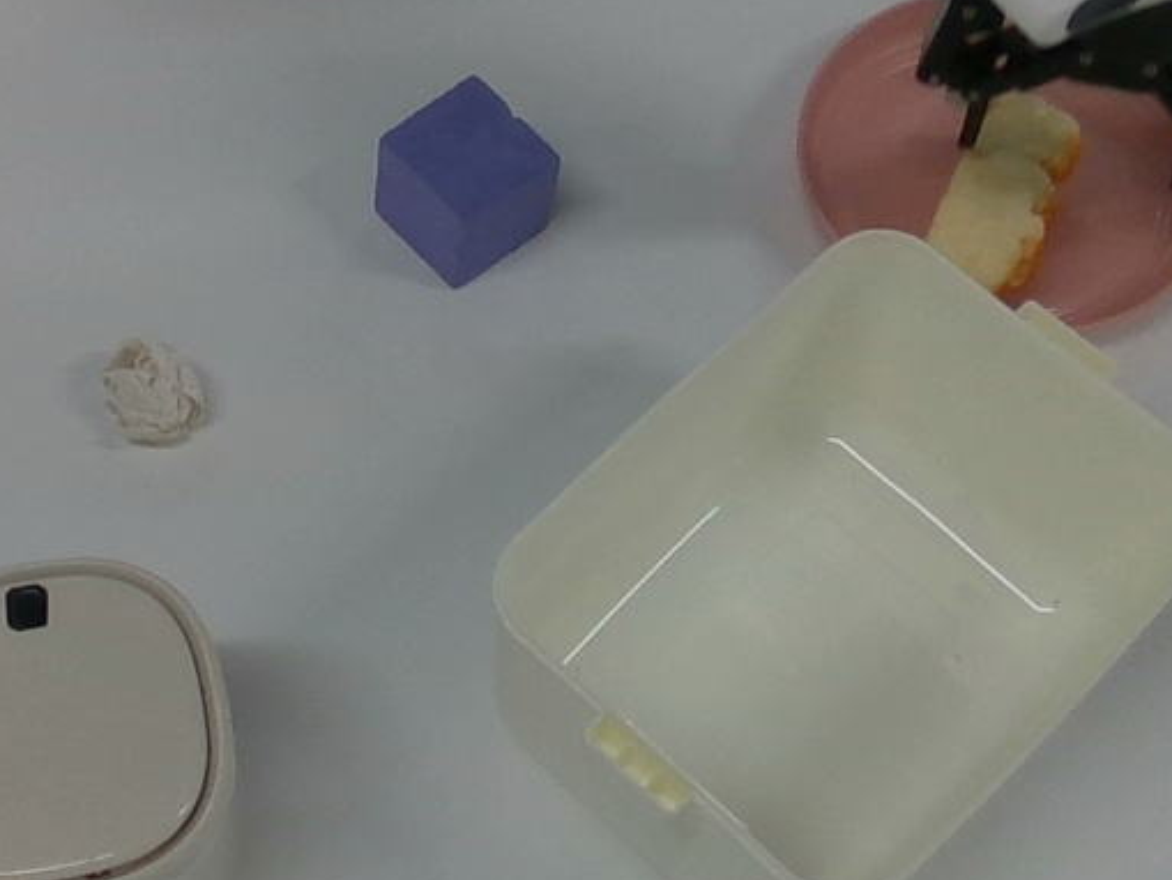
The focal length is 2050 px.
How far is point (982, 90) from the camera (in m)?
0.882
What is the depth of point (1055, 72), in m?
0.849
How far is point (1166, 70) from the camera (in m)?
0.826
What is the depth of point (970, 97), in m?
0.898
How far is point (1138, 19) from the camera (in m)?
0.777
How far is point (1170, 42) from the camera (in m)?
0.786
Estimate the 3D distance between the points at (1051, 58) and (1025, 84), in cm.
2.1
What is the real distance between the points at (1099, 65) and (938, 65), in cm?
6.5
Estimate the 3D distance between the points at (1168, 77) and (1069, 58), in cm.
3.9
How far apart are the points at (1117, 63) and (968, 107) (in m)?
0.075
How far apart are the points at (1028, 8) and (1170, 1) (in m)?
0.073
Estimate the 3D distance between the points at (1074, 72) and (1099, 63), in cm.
1.3
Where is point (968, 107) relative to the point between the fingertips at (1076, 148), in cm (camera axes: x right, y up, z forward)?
-5.3, 1.5, -1.6
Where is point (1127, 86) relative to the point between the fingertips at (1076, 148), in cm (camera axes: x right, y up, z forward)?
-0.1, 1.3, -6.6
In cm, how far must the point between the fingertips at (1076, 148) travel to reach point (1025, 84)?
7.1
